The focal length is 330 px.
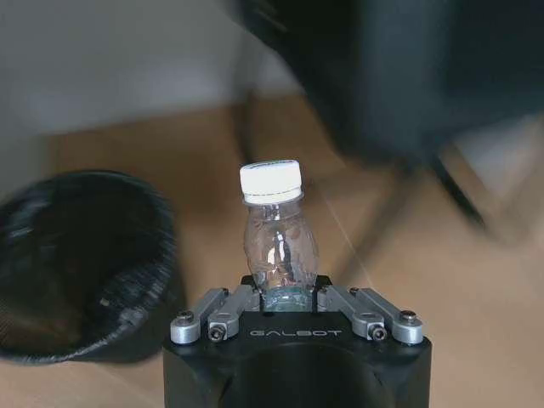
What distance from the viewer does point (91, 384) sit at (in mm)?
612

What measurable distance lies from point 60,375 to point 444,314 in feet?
2.577

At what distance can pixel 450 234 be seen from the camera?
32.61 inches

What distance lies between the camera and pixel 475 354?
0.683 m

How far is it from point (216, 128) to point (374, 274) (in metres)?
0.556

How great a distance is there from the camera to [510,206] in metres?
0.875

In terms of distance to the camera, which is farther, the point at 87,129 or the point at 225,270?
the point at 87,129

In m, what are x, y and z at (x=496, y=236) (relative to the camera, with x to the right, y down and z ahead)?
(0.575, 0.075, 0.827)

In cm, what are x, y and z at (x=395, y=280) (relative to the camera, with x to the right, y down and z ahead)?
(29.3, 17.0, 75.9)

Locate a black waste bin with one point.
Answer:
(81, 264)

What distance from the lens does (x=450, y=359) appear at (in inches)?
26.63

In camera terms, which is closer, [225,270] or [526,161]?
[225,270]

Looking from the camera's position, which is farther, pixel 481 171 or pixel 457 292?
pixel 481 171

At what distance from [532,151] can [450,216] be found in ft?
1.007

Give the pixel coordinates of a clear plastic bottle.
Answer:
(276,239)

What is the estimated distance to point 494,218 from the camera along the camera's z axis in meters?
0.856

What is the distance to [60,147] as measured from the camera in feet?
2.761

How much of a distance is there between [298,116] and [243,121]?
16.6 cm

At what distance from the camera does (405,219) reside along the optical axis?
2.791ft
